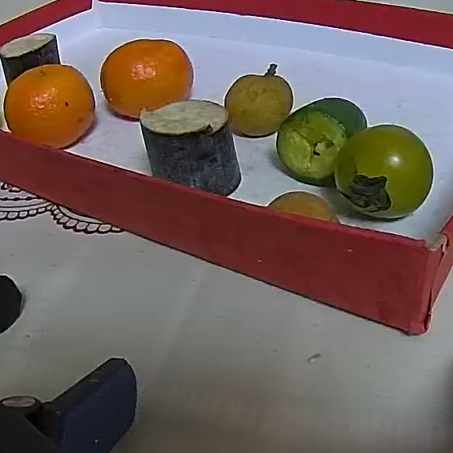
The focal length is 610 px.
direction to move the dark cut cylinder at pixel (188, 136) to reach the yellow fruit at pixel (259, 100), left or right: right
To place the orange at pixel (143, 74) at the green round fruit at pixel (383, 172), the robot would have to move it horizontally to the right in the image.
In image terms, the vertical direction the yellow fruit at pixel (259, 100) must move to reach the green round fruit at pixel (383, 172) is down.
